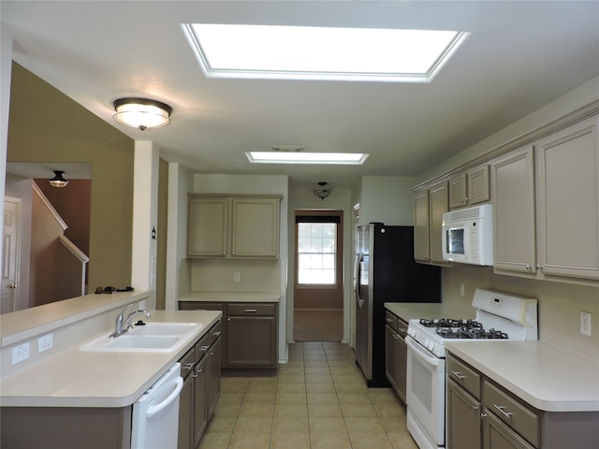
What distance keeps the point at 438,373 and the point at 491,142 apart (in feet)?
6.06

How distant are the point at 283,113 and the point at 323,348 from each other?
3.91 m

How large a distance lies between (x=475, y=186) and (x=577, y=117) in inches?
39.2

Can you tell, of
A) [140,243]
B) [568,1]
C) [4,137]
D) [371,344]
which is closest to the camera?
[568,1]

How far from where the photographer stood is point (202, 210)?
4.58 metres

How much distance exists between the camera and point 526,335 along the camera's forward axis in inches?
96.4

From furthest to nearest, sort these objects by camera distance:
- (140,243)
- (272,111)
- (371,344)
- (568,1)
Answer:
(371,344)
(140,243)
(272,111)
(568,1)

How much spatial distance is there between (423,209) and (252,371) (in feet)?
8.67

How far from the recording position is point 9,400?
57.0 inches

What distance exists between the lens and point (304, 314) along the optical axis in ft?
26.3

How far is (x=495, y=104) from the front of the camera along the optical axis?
233 cm

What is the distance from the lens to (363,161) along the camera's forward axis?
155 inches

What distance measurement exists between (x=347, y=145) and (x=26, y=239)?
4.33 m

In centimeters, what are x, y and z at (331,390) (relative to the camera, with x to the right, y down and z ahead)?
(34, 174, 388)

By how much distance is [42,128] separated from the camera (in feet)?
12.3

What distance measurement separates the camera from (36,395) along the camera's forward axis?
1476 millimetres

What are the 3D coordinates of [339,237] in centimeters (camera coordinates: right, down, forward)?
(93, 30, 873)

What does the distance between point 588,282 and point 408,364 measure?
169 centimetres

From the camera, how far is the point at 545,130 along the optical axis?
1.98 meters

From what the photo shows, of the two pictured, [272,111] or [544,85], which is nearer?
[544,85]

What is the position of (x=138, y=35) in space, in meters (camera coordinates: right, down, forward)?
(-0.69, -0.81, 1.59)

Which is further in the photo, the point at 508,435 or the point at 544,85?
the point at 544,85

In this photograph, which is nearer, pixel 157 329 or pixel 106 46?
pixel 106 46
